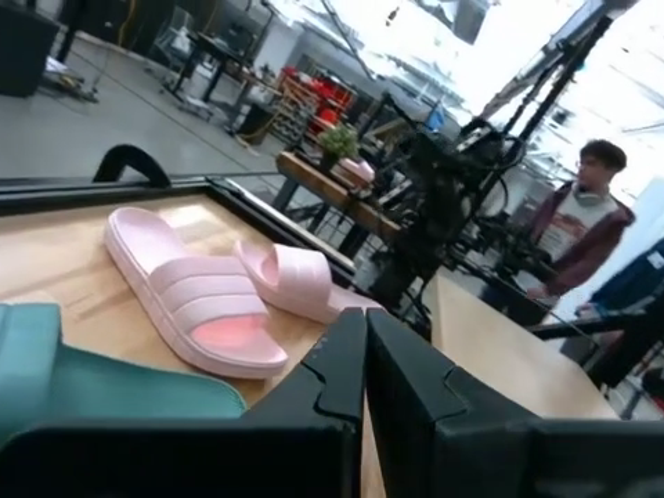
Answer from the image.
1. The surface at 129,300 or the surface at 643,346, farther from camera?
surface at 643,346
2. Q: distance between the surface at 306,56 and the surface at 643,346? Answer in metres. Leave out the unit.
4.60
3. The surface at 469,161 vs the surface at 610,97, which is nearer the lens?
surface at 469,161
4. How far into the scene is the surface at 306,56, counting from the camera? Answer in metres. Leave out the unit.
4.67
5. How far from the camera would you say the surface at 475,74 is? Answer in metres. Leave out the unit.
4.42
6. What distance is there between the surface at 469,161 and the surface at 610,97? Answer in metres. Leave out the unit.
4.33
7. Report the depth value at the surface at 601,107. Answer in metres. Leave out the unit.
4.07
